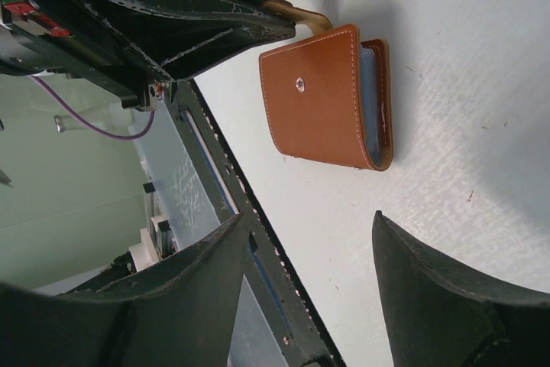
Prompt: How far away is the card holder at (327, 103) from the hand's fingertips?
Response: About 7.8 centimeters.

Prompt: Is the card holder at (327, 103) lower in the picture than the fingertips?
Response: No.

